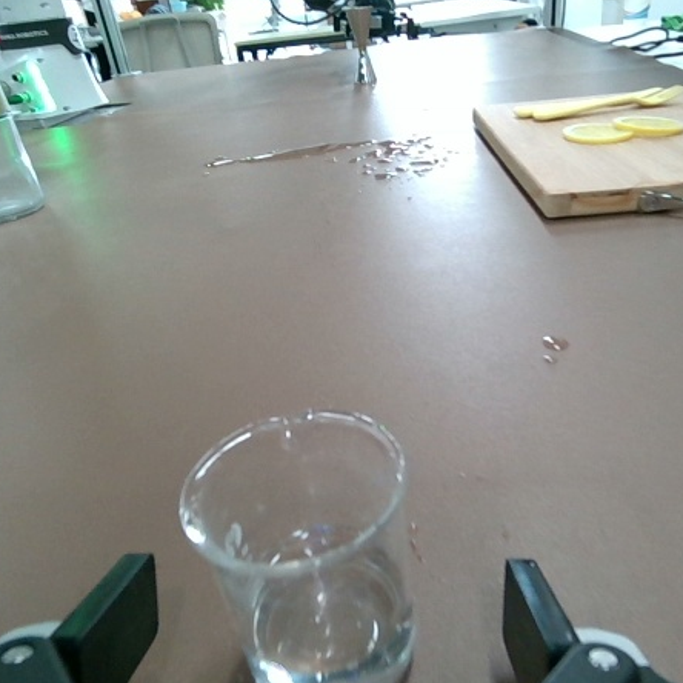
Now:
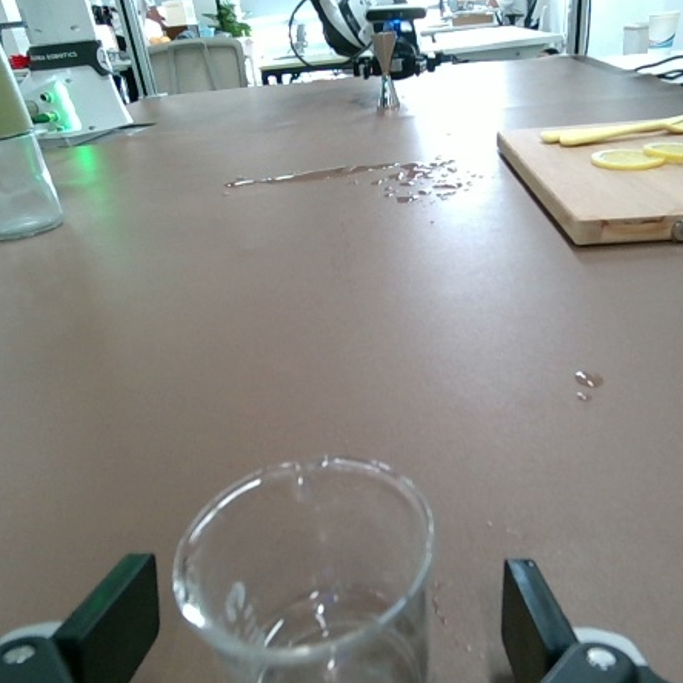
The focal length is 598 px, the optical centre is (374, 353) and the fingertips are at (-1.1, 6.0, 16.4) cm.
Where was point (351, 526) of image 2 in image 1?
[335, 478]
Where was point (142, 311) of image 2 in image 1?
[128, 290]
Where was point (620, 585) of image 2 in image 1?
[578, 522]
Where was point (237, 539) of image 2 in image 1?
[234, 485]
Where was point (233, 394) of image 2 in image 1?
[221, 365]
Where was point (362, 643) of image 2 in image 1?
[344, 565]
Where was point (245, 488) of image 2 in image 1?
[238, 440]
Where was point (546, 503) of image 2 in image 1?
[514, 455]
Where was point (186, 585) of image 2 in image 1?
[191, 515]
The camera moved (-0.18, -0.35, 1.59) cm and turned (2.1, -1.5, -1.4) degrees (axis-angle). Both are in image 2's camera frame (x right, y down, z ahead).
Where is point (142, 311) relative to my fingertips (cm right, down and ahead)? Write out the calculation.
In image 1: (128, 290)
Lens distortion: small
Without the rotation = (128, 290) rotated by (-2.1, 1.5, 1.4) degrees = (148, 307)
Shift in x = 148 − 142 = 6 px, too small to triangulate
Depth ≈ 36.0 cm
Right of the camera = (x − centre x) × depth / focal length = (142 − 374) × 36.0 / 598 = -14.0 cm
Down from the camera = (y − centre y) × depth / focal length = (311 − 353) × 36.0 / 598 = -2.5 cm
From the fingertips = (right, down, depth) − fingertips = (-14.0, -2.5, 36.0) − (-1.1, 6.0, 16.4) = (-12.9, -8.5, 19.6) cm
Would closing now pinch that exact spot? no
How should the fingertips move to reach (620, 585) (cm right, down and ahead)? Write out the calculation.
In image 1: (578, 522)
Lens distortion: small
Without the rotation = (578, 522) rotated by (-2.1, 1.5, 1.4) degrees = (594, 553)
Shift in y = 553 − 585 = -32 px
Pixels from centre = 553 − 353 = 200 px
Depth = (focal length × move down − pixels from centre × move ahead) / shift = (598 × (-0.35) − 200 × 1.59) / (-32) = (-209.3 − 318) / (-32) = -527.3 / (-32) = 16.5 cm
Right of the camera = (x − centre x) × depth / focal length = (620 − 374) × 16.5 / 598 = 6.8 cm
Down from the camera = (y − centre y) × depth / focal length = (585 − 353) × 16.5 / 598 = 6.4 cm
From the fingertips = (right, down, depth) − fingertips = (6.8, 6.4, 16.5) − (-1.1, 6.0, 16.4) = (7.9, 0.4, 0.1) cm
Would closing now pinch that exact spot? no
